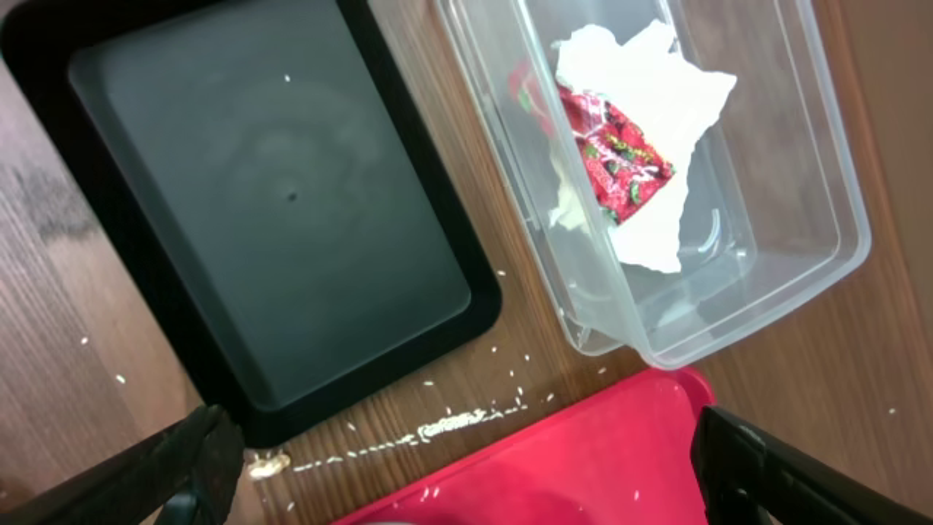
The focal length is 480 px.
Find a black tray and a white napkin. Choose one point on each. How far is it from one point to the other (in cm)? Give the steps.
Black tray: pixel (225, 108), depth ≈ 29.8 cm
White napkin: pixel (668, 95), depth ≈ 33.8 cm
Offset in the image plane ≈ 29.9 cm
Depth offset = 33.8 − 29.8 = 4.0 cm
Total distance = √(offset in the image plane² + depth offset²) = √(29.9² + 4.0²) = 30.2 cm
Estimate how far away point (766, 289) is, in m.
0.32
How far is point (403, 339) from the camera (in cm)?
33.4
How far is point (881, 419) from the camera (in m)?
0.46
